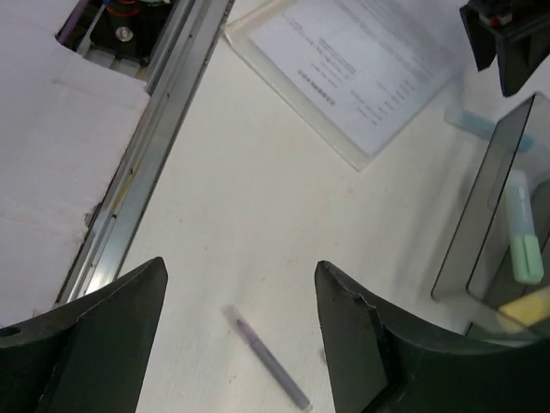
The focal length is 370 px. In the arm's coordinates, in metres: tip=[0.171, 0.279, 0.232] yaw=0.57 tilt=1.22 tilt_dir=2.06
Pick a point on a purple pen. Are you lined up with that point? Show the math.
Purple pen: at (268, 360)
Going straight down, the gripper lands at: (201, 316)
Error right in the image ≈ 0.064 m
Error up in the image ≈ -0.039 m
Image right, in the arm's axes = (cos(yaw), sin(yaw)) = (cos(0.57), sin(0.57)) = (0.842, 0.540)
Image up, in the arm's axes = (-sin(yaw), cos(yaw)) = (-0.540, 0.842)
Move = error right * image right + error up * image up = 0.064 * (0.842, 0.540) + (-0.039) * (-0.540, 0.842) = (0.075, 0.002) m
Target = tip + move = (0.171, 0.279) + (0.075, 0.002) = (0.246, 0.281) m
Distance to move = sqrt(0.075^2 + 0.002^2) = 0.075 m
Lined up (within 0.02 m)? 0.075 >= 0.02, so no
